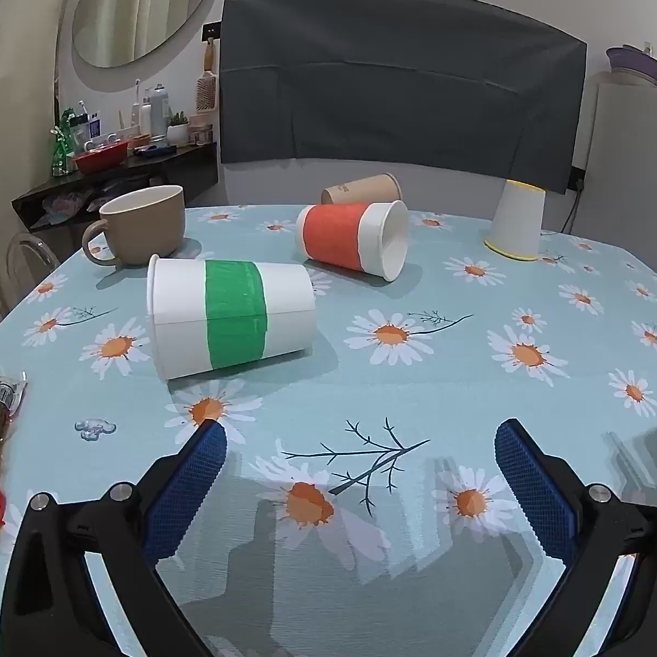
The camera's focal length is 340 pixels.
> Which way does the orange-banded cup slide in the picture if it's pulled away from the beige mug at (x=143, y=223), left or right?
right
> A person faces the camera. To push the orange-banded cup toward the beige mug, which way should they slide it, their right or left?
right
